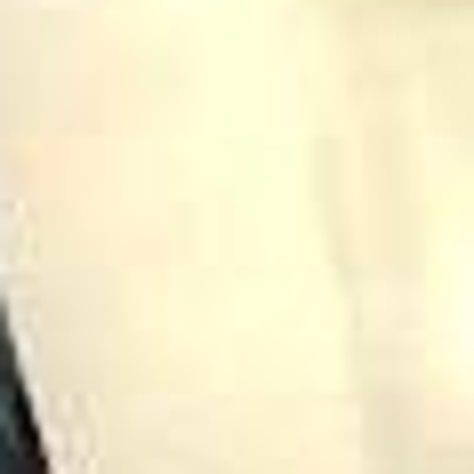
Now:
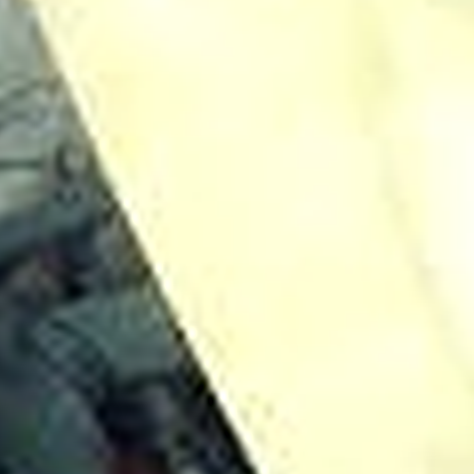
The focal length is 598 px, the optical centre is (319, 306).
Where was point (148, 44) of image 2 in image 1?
[31, 62]
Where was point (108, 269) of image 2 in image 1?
hidden
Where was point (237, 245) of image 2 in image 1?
[92, 360]
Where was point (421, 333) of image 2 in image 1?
out of view
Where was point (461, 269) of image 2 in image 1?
out of view
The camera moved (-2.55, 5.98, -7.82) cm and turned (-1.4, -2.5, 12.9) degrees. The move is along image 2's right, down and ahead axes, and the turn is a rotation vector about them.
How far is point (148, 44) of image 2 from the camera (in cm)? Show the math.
Same point in image 1: (31, 62)
Lens distortion: too large to triangulate
Depth by eye ~ 26.4 cm
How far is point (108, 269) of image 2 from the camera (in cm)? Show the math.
Same point in image 1: hidden, so can't triangulate
Depth by eye ~ 165.2 cm
